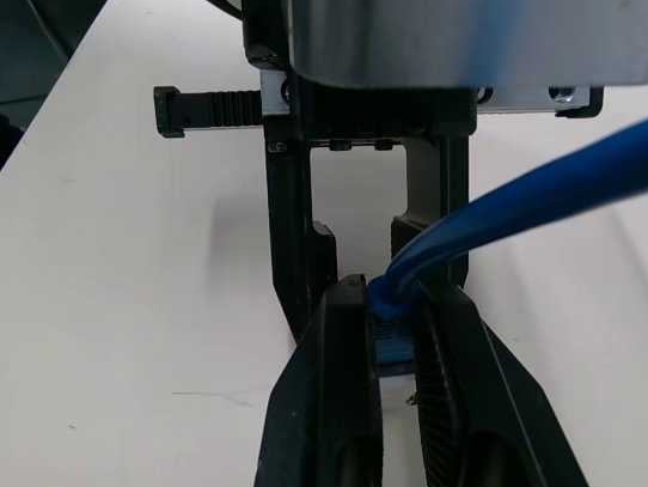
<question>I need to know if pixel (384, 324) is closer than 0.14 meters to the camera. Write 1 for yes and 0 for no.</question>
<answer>1</answer>
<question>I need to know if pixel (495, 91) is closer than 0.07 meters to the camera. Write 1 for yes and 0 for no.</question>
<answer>0</answer>
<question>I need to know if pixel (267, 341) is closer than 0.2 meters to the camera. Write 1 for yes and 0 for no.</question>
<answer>1</answer>
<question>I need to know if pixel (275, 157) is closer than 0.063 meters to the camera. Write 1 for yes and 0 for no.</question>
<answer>0</answer>
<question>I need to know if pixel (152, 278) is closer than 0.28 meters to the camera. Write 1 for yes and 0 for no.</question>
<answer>1</answer>
